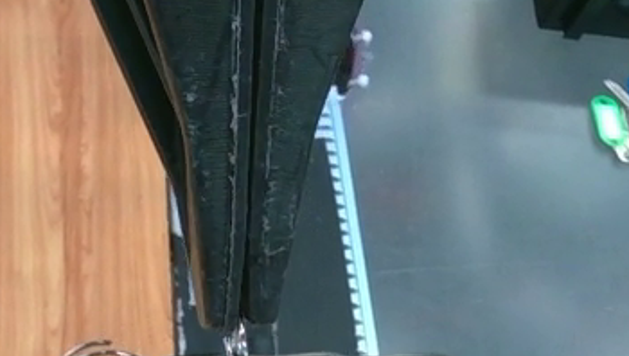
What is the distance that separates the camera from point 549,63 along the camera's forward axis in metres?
0.666

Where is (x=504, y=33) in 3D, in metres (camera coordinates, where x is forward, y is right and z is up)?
(0.674, 0.153, 0.116)

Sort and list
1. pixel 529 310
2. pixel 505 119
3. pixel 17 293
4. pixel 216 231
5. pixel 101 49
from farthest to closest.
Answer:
pixel 505 119
pixel 101 49
pixel 529 310
pixel 17 293
pixel 216 231

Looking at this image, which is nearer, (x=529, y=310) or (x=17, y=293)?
(x=17, y=293)

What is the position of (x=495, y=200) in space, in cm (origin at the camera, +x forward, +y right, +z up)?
(58.5, 13.1, -1.8)

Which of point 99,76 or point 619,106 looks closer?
point 99,76

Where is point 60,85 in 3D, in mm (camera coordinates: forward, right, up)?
(565, -185, 67)

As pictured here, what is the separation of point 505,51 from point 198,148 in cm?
57.9

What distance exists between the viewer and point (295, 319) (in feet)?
1.653

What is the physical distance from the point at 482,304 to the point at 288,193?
43.7cm

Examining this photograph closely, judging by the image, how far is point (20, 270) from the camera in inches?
19.11

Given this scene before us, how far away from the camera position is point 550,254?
1.873 feet

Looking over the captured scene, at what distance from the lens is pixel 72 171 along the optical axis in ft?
1.739

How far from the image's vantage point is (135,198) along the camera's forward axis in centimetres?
53.0

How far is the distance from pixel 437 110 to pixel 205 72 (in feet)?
1.691

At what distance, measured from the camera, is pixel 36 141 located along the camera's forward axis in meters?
0.537

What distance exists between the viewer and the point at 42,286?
48.3 cm

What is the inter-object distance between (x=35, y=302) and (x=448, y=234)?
28.8cm

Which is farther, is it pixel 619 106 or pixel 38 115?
pixel 619 106

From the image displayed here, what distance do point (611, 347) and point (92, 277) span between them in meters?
0.356

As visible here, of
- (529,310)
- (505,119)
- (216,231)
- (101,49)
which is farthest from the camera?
(505,119)

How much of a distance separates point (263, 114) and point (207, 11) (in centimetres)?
1.7

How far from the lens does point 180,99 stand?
0.117 metres
